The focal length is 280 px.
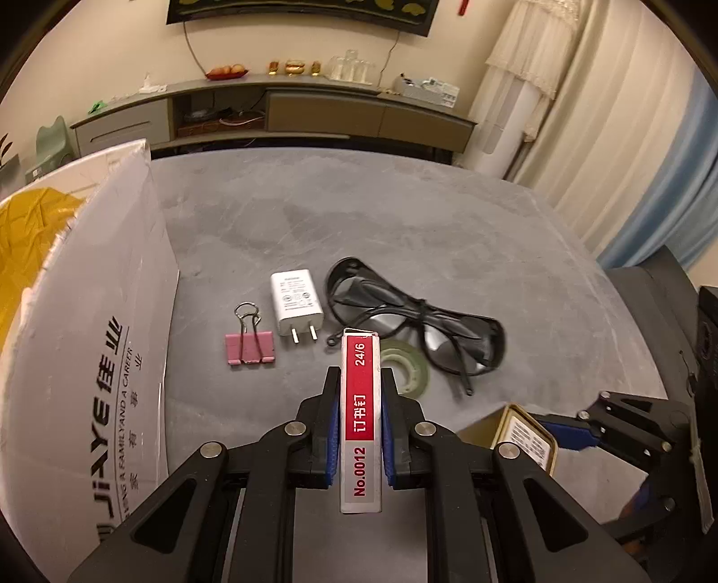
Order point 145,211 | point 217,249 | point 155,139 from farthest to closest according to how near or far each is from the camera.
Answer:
point 155,139 → point 217,249 → point 145,211

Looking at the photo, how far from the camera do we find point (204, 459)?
0.061 meters

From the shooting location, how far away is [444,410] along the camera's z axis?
0.180 metres

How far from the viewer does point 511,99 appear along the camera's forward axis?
3.589 feet

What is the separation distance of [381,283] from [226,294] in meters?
0.121

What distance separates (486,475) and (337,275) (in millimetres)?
166

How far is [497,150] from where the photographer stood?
1.391 metres

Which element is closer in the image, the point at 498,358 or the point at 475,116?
the point at 498,358

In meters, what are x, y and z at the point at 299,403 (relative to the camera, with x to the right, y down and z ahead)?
(-0.038, 0.063, 0.164)

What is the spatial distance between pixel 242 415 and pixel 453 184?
449mm

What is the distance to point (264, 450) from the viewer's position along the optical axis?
2.70 inches

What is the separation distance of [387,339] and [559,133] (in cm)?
191.3

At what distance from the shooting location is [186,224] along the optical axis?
23.9 centimetres

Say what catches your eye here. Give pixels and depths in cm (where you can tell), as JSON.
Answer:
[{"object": "white charger plug", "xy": [296, 302], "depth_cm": 18.4}, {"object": "grey table", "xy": [404, 224], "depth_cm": 30.4}, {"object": "pink binder clip", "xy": [250, 348], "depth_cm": 16.9}, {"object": "white cardboard box", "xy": [90, 314]}]

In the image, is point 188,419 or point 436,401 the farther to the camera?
point 436,401

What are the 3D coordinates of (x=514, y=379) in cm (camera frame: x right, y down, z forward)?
(13.6, 6.6, 20.7)

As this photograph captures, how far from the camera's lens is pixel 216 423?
14.3cm

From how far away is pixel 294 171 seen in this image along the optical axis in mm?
336
